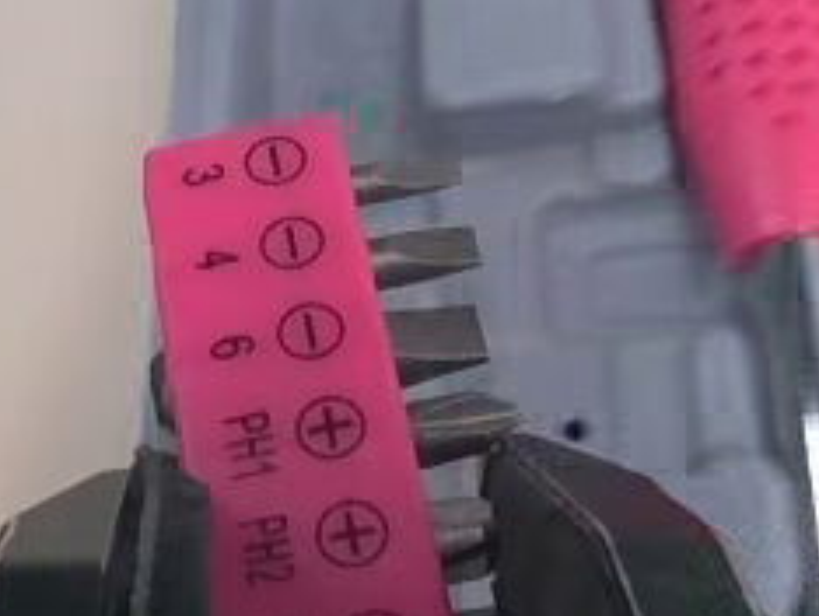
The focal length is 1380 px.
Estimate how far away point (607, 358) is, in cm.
15.9
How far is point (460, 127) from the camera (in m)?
0.174
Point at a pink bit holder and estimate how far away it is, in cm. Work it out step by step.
Location: (309, 449)
Endpoints: (183, 466), (406, 423)
Size in pixels = √((406 - 183)² + (466 - 423)²) = 227 px
Actual size ≈ 1.6 cm
Depth = focal length · actual size / size in pixels = 1380 · 1.6 / 227 = 9.7 cm
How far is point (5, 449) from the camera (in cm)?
18.9
